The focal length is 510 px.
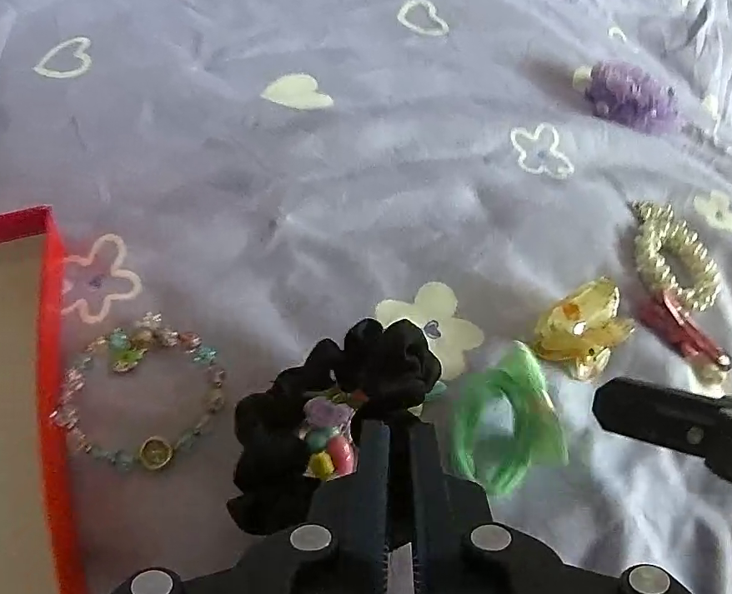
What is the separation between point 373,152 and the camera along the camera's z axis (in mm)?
249

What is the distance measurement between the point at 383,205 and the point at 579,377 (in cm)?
11.5

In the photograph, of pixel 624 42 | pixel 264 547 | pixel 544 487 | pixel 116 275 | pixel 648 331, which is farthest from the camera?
pixel 624 42

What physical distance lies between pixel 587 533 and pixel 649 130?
293 millimetres

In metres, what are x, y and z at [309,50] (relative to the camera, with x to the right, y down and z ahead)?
(-0.036, -0.151, 0.289)

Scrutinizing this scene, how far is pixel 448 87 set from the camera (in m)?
0.297

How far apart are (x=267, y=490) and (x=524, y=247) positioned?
16.2 cm

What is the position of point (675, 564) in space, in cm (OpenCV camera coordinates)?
(11.9, 10.4, 15.3)

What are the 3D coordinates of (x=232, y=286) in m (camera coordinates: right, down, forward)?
(-0.054, -0.004, 0.203)

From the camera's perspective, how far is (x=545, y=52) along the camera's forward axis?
359 millimetres

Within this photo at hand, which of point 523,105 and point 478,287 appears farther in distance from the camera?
point 523,105

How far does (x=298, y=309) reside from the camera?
7.91 inches

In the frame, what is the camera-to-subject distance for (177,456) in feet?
0.531

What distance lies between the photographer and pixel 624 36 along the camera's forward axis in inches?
17.31

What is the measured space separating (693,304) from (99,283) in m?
0.282

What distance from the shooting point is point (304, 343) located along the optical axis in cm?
19.3

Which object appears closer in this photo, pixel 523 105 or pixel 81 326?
pixel 81 326

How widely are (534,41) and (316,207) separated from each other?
26.6 centimetres

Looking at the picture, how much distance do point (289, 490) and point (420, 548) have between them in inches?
2.47

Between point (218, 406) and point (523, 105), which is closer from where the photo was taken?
point (218, 406)

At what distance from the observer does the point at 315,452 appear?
13.5cm

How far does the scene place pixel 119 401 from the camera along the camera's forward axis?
16.9 centimetres

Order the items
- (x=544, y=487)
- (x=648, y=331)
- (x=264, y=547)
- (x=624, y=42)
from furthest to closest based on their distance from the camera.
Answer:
1. (x=624, y=42)
2. (x=648, y=331)
3. (x=544, y=487)
4. (x=264, y=547)
